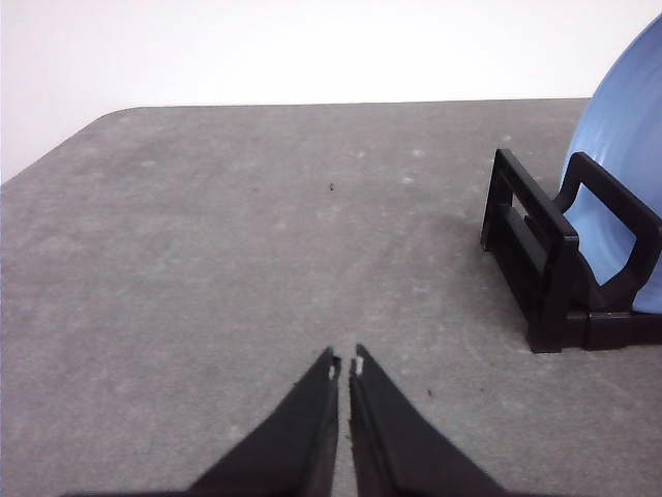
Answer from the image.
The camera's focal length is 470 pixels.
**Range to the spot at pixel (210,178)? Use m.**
About 0.497 metres from the camera.

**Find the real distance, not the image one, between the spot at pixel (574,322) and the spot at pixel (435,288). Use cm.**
9.1 centimetres

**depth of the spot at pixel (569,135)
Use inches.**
Somewhere near 22.1 inches.

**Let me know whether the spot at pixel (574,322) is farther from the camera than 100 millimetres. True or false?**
true

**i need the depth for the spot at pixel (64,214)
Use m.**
The depth is 0.439 metres.

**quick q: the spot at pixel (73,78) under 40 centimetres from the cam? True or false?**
false

